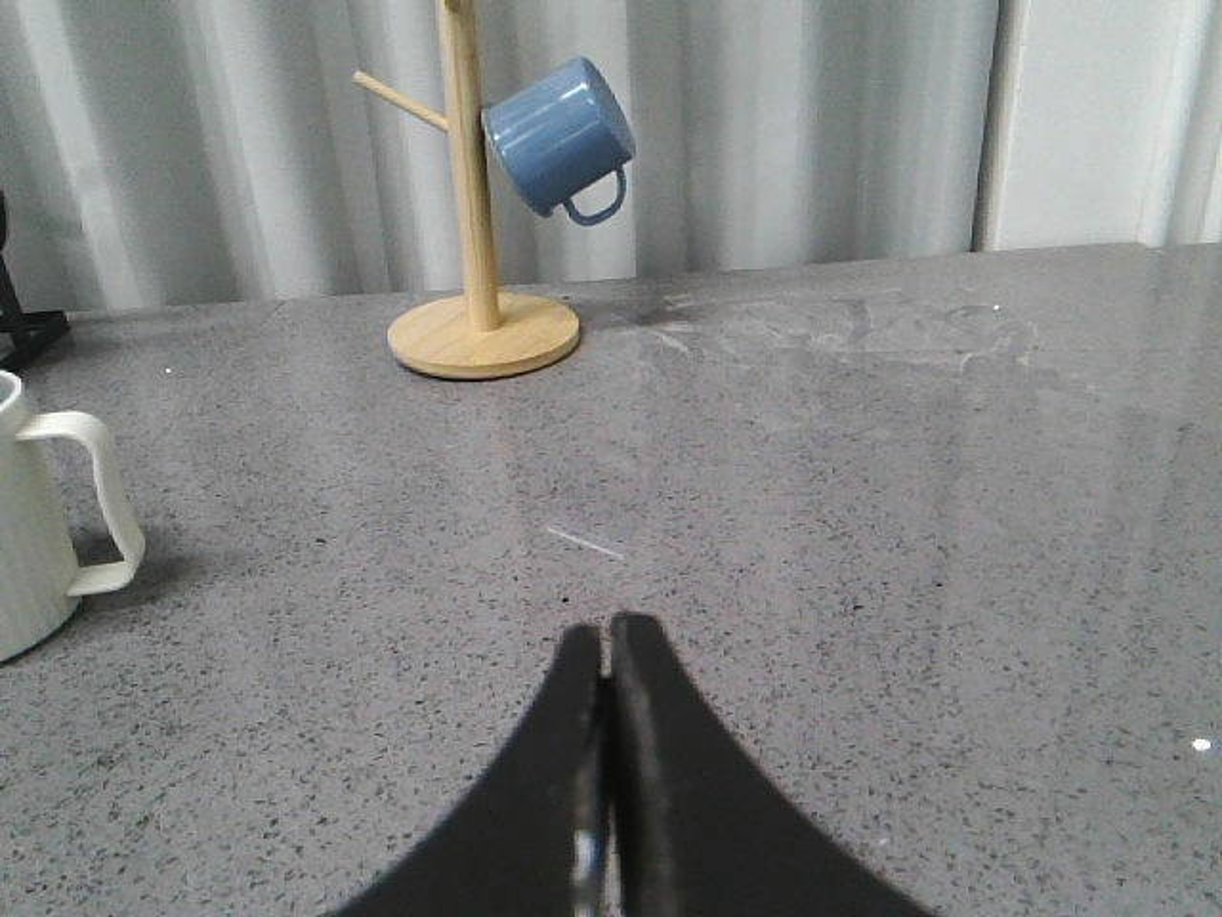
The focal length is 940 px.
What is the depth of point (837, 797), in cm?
28.4
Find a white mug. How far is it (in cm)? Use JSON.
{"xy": [44, 581], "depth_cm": 36.9}
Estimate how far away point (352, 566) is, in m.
0.409
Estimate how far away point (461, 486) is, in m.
0.467
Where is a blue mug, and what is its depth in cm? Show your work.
Pixel: (562, 134)
Edge pixels: (513, 182), (624, 118)
Size in pixels = sqrt((624 - 513)^2 + (182 - 118)^2) = 128 px
Real size ≈ 7.8 cm
Distance = focal length * real size / size in pixels = 940 * 7.8 / 128 = 57.3 cm
